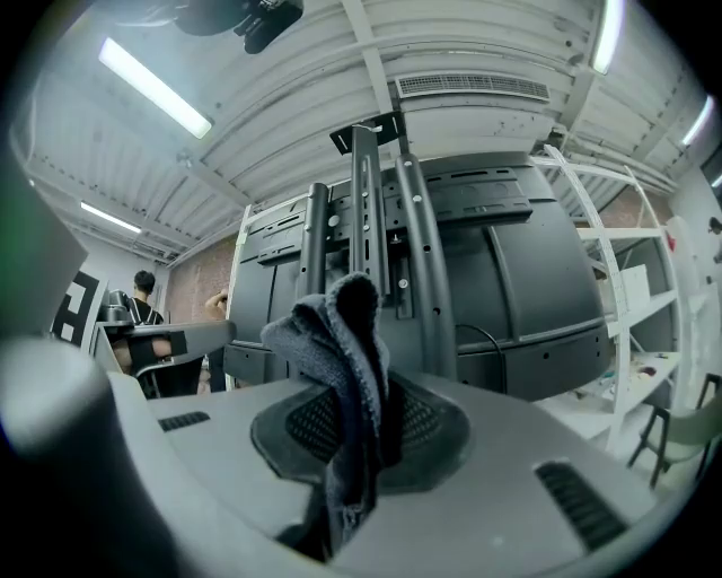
Which one is less deep in the scene, the folded blue-grey cloth at x=340, y=340 or the surface at x=510, y=213?
Answer: The folded blue-grey cloth at x=340, y=340.
how far the surface at x=332, y=176 from the surface at x=345, y=210
Report lengths in millimetres.
Answer: 1921 millimetres.
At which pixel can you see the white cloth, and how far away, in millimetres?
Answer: This image doesn't seem to have a white cloth in it.
